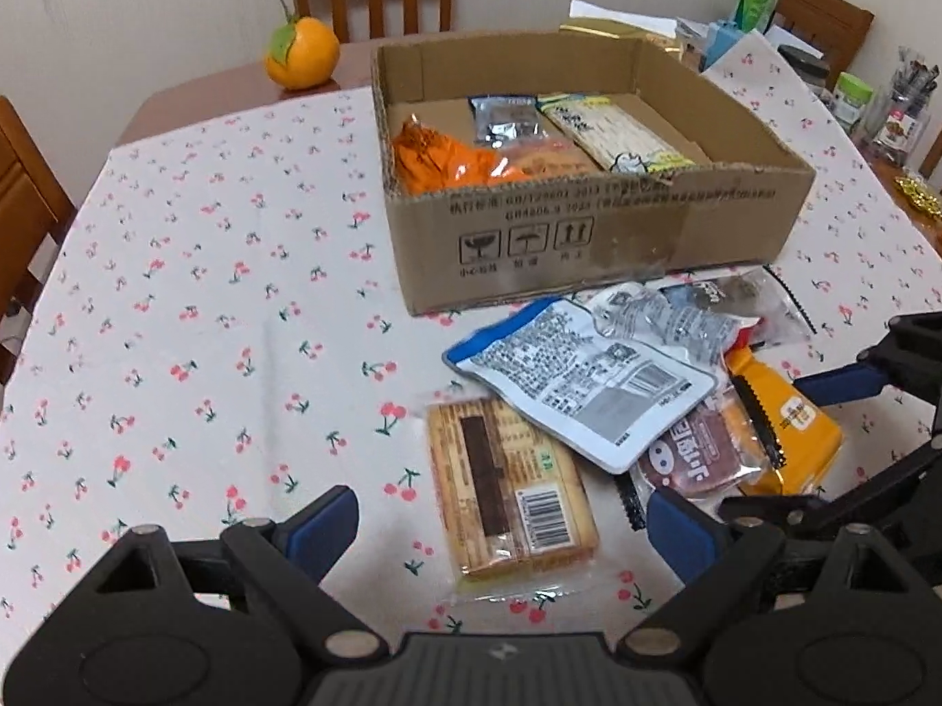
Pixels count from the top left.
If the box drawn around the tan biscuit pack @ (509,495) is expanded until it covers the yellow packet @ (791,427) too, which vertical edge of the box stays where it was, the right or left one?
Answer: left
If the orange fruit @ (302,49) were pushed toward the left edge of the photo, would it get horizontally farther from the tan biscuit pack @ (509,495)?
Answer: yes
A pointer held at the brown packet @ (694,460) should indicate the silver packet @ (504,116). Which way in the image does it aim horizontally, left or right?
Answer: left
If a laser pointer's dot moved from the orange fruit @ (302,49) to the yellow packet @ (791,427) on a screen displaying this picture, would it travel right or left?
Answer: right
